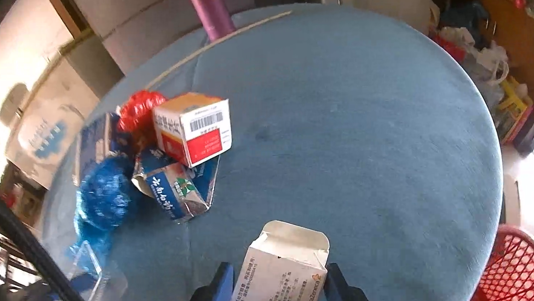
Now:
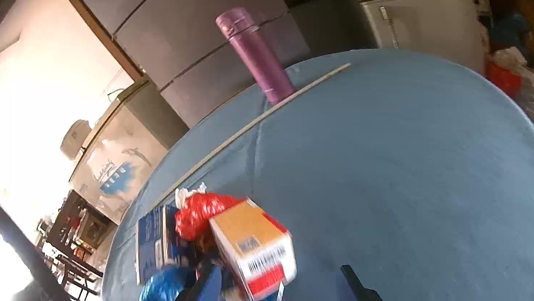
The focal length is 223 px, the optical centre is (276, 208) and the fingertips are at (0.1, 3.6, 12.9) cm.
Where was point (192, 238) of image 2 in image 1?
[134, 130]
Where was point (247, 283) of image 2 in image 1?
[187, 142]
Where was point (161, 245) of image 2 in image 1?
[103, 144]
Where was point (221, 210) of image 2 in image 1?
[163, 101]
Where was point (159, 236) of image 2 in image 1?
[101, 136]
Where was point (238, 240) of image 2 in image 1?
[181, 107]
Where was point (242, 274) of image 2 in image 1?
[183, 132]
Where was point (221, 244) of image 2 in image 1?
[163, 120]
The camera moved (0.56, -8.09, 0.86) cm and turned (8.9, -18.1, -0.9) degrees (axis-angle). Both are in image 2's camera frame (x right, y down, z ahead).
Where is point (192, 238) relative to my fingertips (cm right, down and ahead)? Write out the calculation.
Match in image 1: (134, 130)
Lens distortion: too large to triangulate
Depth ≈ 21.9 cm
Right of the camera ≈ -8.7 cm
Down from the camera ≈ 3.1 cm
Offset = (right, down, depth) - fingertips = (-8.7, 3.1, 21.9) - (0.1, 3.6, 12.9) = (-8.8, -0.5, 9.0) cm
Between the fingers? no
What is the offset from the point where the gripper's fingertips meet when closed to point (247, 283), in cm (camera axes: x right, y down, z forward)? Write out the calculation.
Match in image 1: (187, 142)
Lens distortion: too large to triangulate
Depth ≈ 16.3 cm
Right of the camera ≈ -2.2 cm
Down from the camera ≈ 5.7 cm
Offset = (right, down, depth) - fingertips = (-2.2, 5.7, 16.3) - (0.1, 3.6, 12.9) = (-2.3, 2.1, 3.4) cm
Between the fingers? no
